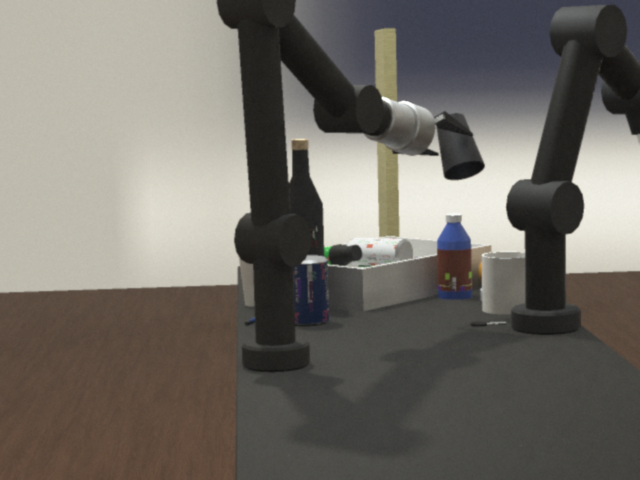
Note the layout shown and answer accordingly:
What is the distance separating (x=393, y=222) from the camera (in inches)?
228.28

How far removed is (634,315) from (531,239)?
3.863 metres

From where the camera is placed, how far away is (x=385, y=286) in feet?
8.477

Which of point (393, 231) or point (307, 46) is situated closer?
point (307, 46)

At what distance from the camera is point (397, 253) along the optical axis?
9.005ft

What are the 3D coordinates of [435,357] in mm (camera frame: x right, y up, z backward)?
(170, -173, -2139)

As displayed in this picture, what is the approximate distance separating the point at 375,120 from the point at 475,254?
23.68 inches

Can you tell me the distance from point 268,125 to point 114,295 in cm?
496.8

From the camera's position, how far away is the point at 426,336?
230.0 centimetres

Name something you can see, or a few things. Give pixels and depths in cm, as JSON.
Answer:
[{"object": "cup", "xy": [459, 153], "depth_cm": 243.3}]

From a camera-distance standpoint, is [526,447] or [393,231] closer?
[526,447]

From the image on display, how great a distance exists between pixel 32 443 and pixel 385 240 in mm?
1842

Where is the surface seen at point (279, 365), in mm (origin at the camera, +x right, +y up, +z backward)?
(-57, -178, -2061)

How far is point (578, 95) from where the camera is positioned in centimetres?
230.5

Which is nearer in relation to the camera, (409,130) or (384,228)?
(409,130)

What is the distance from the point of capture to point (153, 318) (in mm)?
6251

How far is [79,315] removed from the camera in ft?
20.912

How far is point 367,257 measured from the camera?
2794 millimetres
